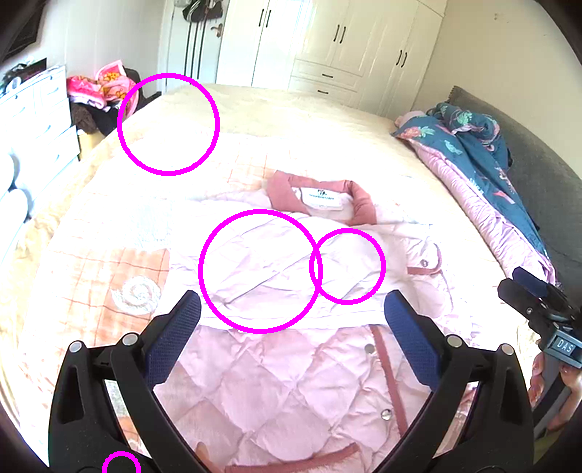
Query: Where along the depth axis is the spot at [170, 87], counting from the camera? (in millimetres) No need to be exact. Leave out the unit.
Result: 2322
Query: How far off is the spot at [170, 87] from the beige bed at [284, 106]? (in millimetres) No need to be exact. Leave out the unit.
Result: 2475
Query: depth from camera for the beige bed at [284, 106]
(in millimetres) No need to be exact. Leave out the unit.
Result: 1055
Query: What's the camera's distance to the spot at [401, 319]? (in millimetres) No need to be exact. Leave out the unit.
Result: 88
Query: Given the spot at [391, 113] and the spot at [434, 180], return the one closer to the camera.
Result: spot at [434, 180]
